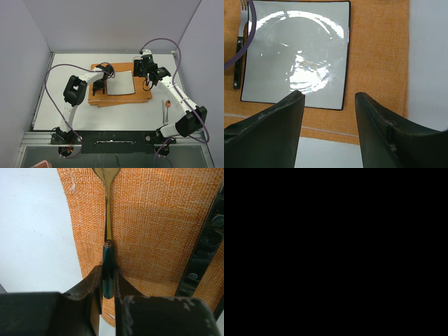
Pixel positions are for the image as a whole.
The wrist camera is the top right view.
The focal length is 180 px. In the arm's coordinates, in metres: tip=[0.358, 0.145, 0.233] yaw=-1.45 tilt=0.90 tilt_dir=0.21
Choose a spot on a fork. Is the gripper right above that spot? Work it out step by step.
Fork: at (239, 42)
Spot straight below the gripper: (341, 84)
Gap right in the picture ~ -0.220 m
Gap up in the picture ~ 0.088 m
Picture right, in the arm's axes = (cos(yaw), sin(yaw)) = (cos(-1.45), sin(-1.45)) = (0.121, -0.993)
Picture up, in the arm's axes = (-sin(yaw), cos(yaw)) = (0.993, 0.121)
Move = gap right * picture right + gap up * picture up = -0.220 * (0.121, -0.993) + 0.088 * (0.993, 0.121) = (0.061, 0.229) m
Goal = tip + move = (0.358, 0.145) + (0.061, 0.229) = (0.419, 0.374) m
Distance to move = sqrt(0.061**2 + 0.229**2) = 0.237 m
Lined up (within 0.02 m)? 0.237 >= 0.02, so no
